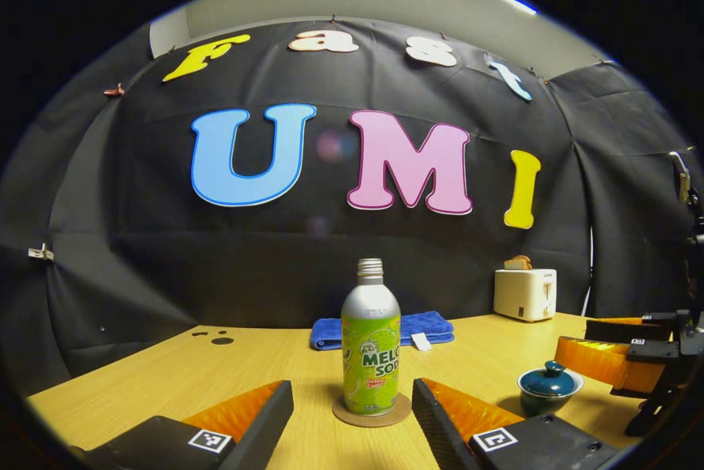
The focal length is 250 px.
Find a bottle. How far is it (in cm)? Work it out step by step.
Pixel: (371, 309)
Edge pixels: (341, 337), (400, 337)
Span in the image = 400 - 341 = 59 px
True span ≈ 6.1 cm
Depth = focal length * true span / span in the image = 250 * 6.1 / 59 = 25.8 cm
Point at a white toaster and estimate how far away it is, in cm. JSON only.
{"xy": [525, 287], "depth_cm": 59.0}
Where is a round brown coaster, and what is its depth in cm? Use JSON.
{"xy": [399, 413], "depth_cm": 24.3}
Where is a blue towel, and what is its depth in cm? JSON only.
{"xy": [429, 324], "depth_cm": 58.6}
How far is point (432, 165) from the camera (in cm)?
59.4
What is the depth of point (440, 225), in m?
0.637
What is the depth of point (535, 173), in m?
0.635
